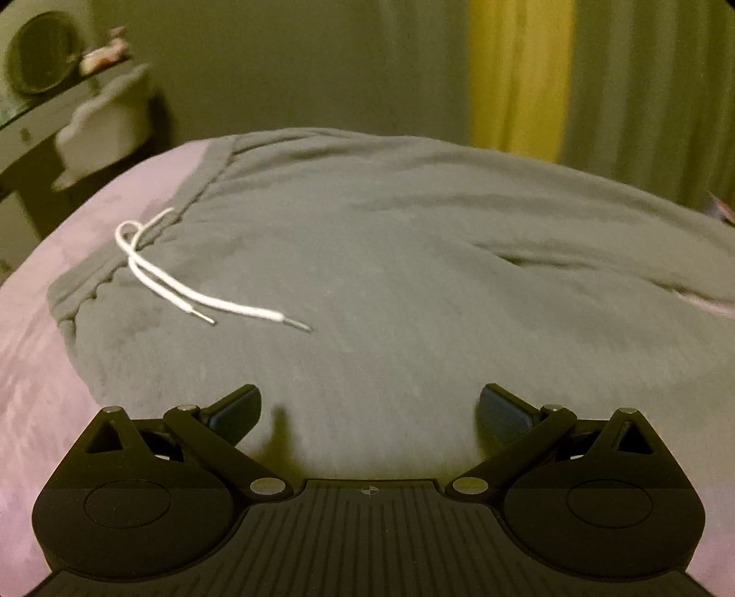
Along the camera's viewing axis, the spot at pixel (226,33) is 84.5 centimeters out.
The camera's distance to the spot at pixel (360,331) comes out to 22.0 centimeters.
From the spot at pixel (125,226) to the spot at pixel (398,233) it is 27.3 centimeters.
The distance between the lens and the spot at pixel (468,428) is 17.0 centimeters.
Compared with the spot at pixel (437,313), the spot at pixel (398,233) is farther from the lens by 3.5 centimeters.
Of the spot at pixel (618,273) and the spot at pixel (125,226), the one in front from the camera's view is the spot at pixel (618,273).
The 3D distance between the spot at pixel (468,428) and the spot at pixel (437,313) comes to 8.0 centimeters.
